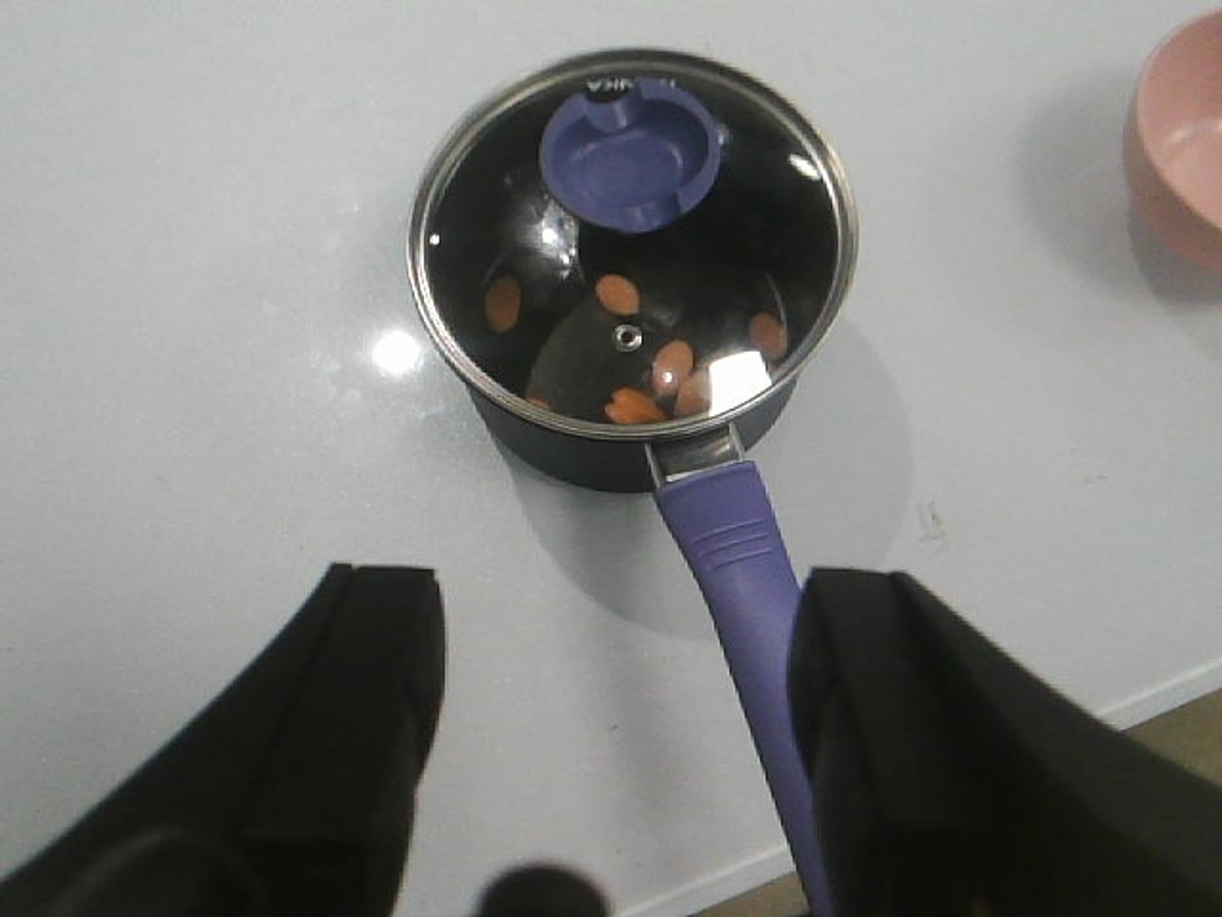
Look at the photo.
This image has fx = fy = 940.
1. Would the lid at pixel x=638, y=151 go between two walls 300 millimeters apart?
Yes.
